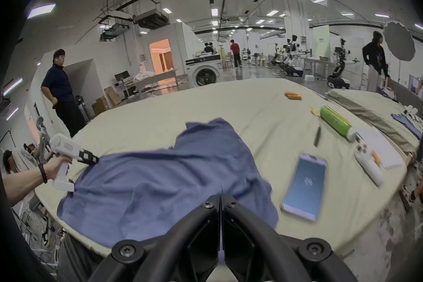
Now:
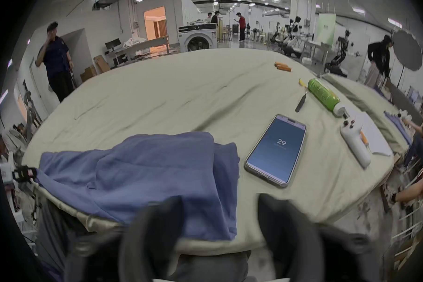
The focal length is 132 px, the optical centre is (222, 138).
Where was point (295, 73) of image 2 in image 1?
[305, 101]
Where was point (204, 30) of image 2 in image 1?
[210, 62]
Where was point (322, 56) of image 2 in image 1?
[323, 70]
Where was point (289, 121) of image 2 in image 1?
[311, 158]
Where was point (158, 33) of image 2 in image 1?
[165, 65]
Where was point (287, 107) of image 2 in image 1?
[306, 142]
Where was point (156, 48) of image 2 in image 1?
[164, 81]
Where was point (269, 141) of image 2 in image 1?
[298, 182]
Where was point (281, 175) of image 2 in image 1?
[311, 210]
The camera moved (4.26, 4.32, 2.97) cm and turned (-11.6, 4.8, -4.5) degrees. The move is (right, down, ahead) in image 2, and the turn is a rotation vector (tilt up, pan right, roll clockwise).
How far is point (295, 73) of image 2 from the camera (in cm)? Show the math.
In image 1: (305, 101)
Lens distortion: too large to triangulate
Estimated depth: about 52.5 cm
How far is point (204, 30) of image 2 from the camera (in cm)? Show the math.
In image 1: (210, 62)
Lens distortion: too large to triangulate
Estimated depth: about 156.7 cm
